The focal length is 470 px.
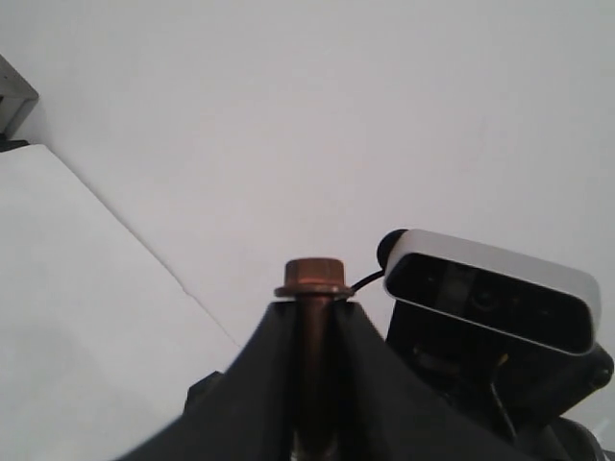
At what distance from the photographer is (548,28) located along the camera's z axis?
0.517 m

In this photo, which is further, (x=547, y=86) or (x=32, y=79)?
(x=32, y=79)

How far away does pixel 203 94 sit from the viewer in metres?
0.628

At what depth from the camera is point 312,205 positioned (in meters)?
0.627

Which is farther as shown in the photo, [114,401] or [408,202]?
[408,202]

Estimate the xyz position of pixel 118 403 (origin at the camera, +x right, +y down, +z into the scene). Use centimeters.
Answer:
(-19.3, 19.8, 48.8)

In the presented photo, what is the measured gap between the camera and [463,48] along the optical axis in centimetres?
54.1

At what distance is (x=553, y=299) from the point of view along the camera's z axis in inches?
5.30

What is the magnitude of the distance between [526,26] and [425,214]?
0.776 feet

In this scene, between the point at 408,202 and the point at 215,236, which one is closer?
the point at 408,202

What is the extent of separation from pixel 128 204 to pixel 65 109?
0.524 ft

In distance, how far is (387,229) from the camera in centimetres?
61.0

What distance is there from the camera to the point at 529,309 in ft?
0.461

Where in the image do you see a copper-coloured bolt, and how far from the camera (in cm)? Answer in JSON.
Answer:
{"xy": [309, 277], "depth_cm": 11.0}

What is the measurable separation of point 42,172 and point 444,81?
53.9 centimetres

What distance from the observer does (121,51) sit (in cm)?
64.2

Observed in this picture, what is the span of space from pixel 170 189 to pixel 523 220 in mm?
464

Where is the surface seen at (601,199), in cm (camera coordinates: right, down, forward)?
(33.1, -1.2, 54.2)
